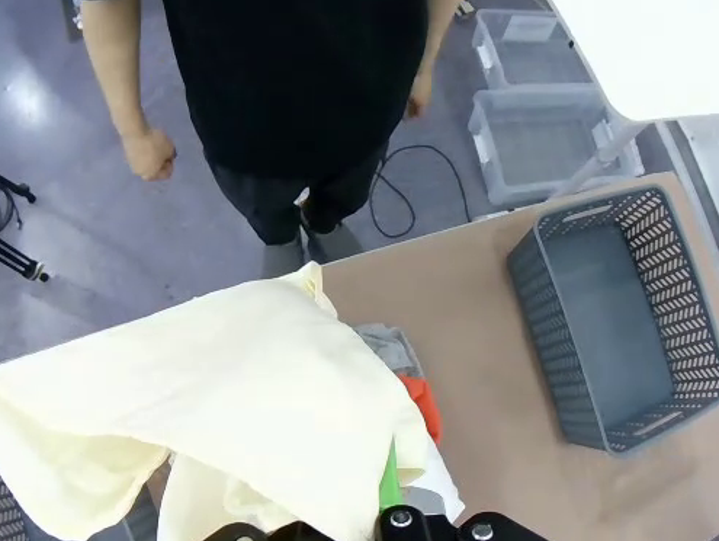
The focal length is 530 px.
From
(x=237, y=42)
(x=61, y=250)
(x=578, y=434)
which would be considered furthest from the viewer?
(x=61, y=250)

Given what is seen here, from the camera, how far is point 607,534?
0.614 m

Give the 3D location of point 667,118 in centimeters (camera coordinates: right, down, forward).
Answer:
(55.8, -28.1, 81.3)

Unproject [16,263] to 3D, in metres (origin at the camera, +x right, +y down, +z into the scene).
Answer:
(-1.026, -0.030, 1.340)

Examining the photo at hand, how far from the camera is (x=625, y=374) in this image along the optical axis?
67.0 cm

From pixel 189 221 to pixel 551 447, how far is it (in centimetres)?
128.6

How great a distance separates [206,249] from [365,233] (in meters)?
0.490

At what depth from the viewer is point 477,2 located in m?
1.924

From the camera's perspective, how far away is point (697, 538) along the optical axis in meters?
0.618

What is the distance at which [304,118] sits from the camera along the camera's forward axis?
0.648 meters

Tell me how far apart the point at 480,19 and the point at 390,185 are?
2.395 feet

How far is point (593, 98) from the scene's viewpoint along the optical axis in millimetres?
1711

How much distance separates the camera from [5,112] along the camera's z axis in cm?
163.8

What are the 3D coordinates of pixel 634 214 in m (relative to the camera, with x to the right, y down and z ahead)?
(0.395, -0.084, 0.683)

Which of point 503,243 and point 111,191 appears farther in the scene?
point 111,191

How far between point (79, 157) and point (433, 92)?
4.140 feet

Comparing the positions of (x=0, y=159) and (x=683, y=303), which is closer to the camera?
(x=683, y=303)

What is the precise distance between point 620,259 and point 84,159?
1645mm

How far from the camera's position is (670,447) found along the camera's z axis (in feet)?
2.139

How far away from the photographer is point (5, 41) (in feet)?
5.661

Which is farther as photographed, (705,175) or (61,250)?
(705,175)

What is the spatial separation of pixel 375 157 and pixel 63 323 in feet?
3.876

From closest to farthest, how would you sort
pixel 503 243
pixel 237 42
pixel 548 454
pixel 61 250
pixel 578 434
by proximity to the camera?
pixel 237 42, pixel 578 434, pixel 548 454, pixel 503 243, pixel 61 250
